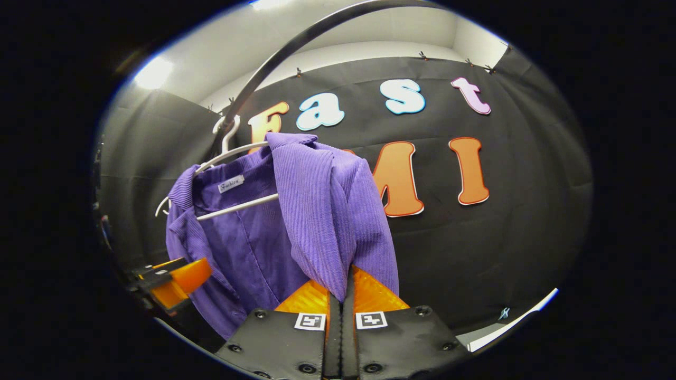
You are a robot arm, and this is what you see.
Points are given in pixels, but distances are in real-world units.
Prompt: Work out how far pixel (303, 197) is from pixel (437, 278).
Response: 782mm

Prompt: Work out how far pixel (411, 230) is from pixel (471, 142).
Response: 562mm

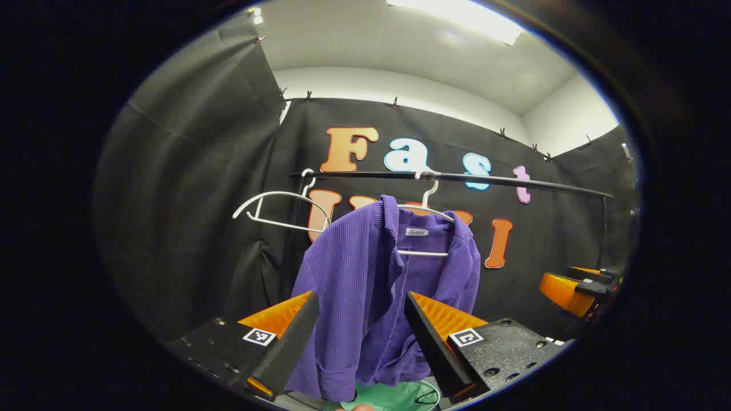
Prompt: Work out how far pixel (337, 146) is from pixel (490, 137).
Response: 979mm

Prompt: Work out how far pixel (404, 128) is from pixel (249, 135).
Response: 847mm

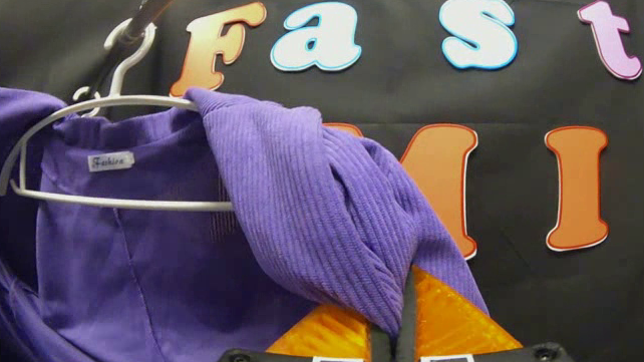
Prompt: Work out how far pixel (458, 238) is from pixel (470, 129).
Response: 277mm

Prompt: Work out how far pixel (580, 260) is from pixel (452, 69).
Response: 615mm

